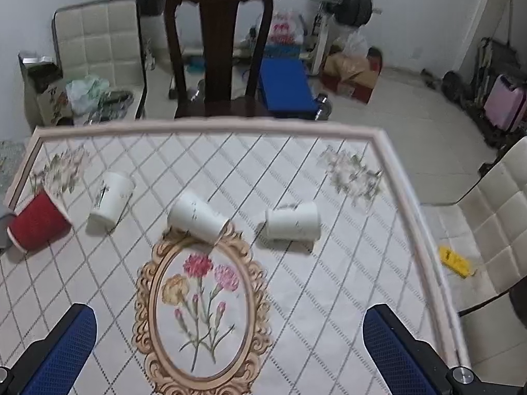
A straight line from the plain white paper cup seen at x=190, y=214 to the red corrugated paper cup seen at x=43, y=219 would be 266mm long.
Along the camera's viewing axis, the red corrugated paper cup seen at x=43, y=219 is 497mm out.
The real width of the plain white paper cup seen at x=190, y=214 is roughly 57mm.
